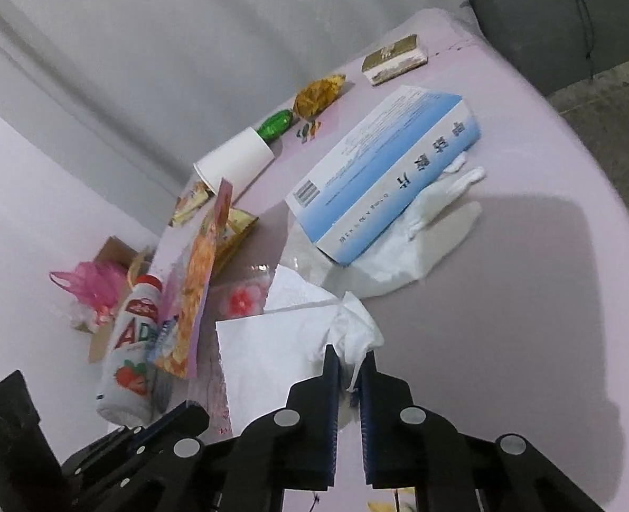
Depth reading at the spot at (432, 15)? 42.9 centimetres.
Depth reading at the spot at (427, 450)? 6.0 centimetres.
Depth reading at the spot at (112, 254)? 119.4 centimetres.
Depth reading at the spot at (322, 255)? 23.3 centimetres.
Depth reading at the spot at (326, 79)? 37.3 centimetres.
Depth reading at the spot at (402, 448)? 6.5 centimetres.
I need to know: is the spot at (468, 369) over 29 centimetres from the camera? Nope.
